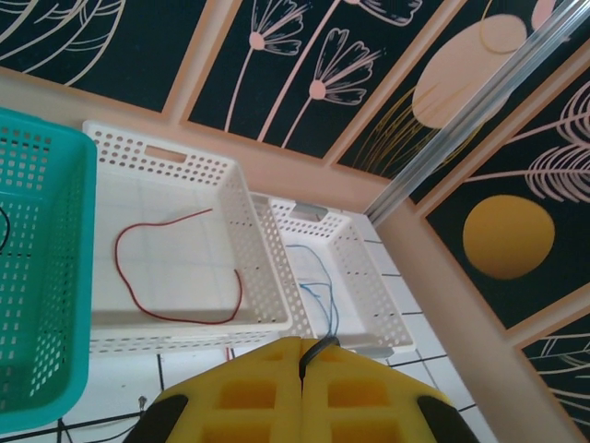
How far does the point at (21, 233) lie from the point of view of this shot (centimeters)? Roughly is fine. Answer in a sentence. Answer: The camera is separated from the point at (21, 233) by 44cm.
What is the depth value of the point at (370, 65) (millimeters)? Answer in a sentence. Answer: In camera coordinates, the point at (370, 65) has a depth of 648mm.
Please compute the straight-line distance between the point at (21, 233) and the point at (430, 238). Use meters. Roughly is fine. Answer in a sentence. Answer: The vector from the point at (21, 233) to the point at (430, 238) has a length of 0.81m.
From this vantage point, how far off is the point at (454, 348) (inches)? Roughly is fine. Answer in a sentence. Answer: The z-distance from the camera to the point at (454, 348) is 32in.
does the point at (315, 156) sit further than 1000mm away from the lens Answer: No.
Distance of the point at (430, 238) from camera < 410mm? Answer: No.
